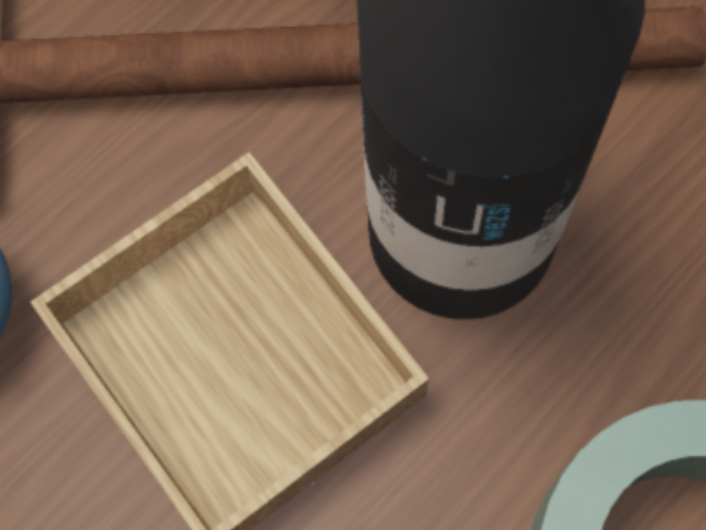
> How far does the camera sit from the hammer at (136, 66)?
50.2 centimetres
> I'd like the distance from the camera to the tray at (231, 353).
48.6 centimetres
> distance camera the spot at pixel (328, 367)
48.3 centimetres
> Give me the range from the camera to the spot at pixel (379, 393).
47.9 centimetres
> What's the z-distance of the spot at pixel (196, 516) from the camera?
44.0 centimetres
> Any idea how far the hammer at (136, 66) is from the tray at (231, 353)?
12.1 centimetres
